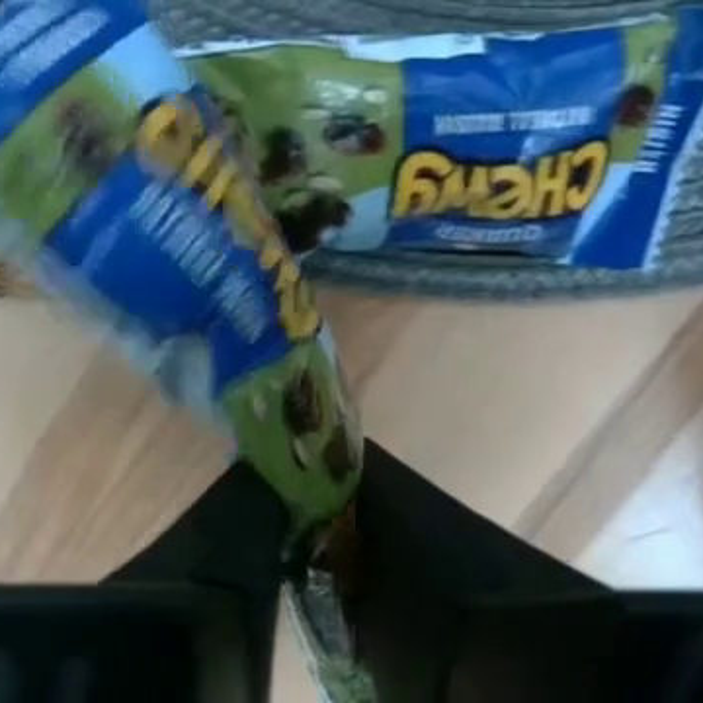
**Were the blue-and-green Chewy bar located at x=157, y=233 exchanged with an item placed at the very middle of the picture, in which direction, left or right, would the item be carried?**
left

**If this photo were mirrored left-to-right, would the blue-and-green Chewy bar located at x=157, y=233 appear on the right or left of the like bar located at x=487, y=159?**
right

